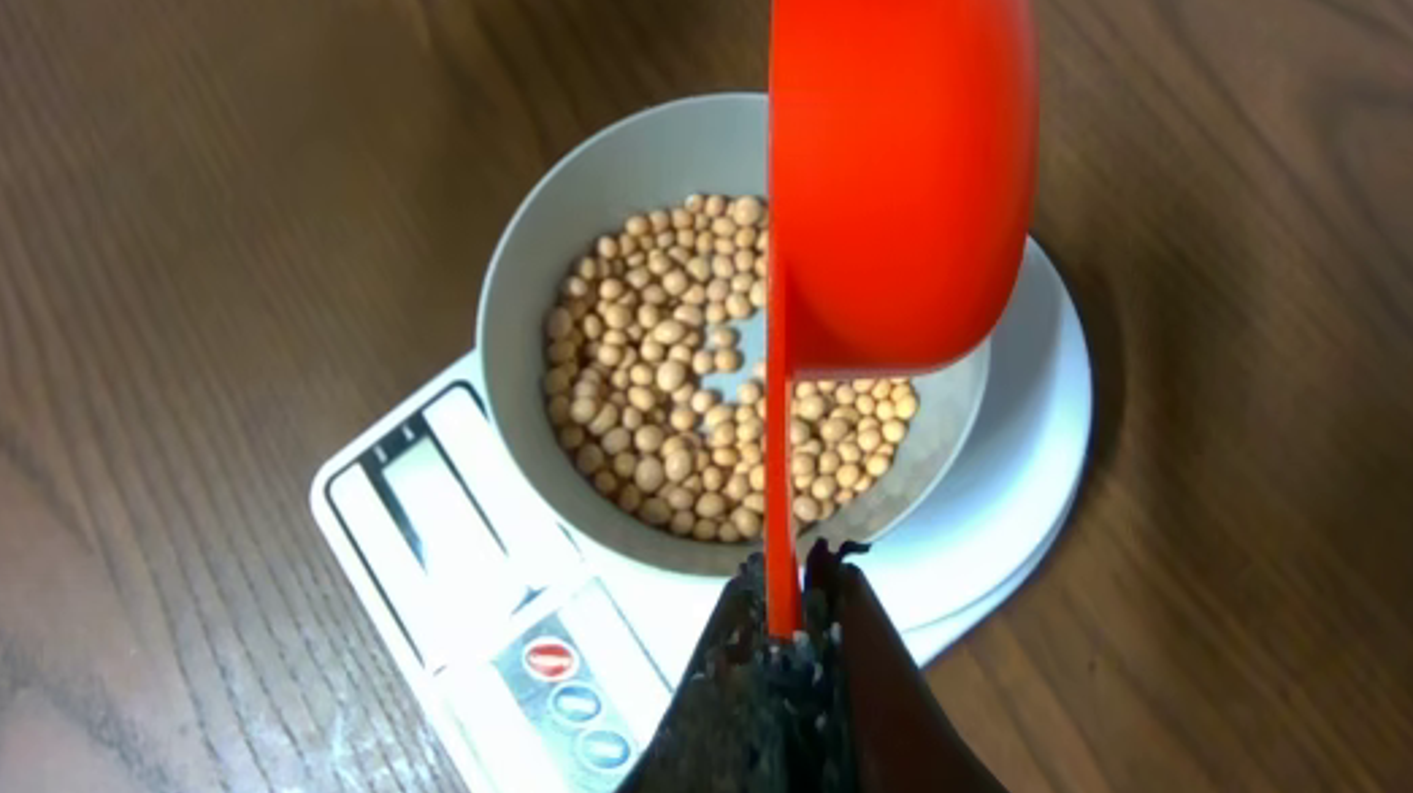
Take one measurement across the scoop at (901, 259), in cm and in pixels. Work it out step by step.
Actual size ≈ 2.8 cm
Opposite edges: (770, 258), (1019, 260)
Apparent size = sqrt((1019 - 770)^2 + (260 - 258)^2) = 249 px
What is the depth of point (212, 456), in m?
0.284
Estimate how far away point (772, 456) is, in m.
0.086
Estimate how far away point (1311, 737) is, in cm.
24.9
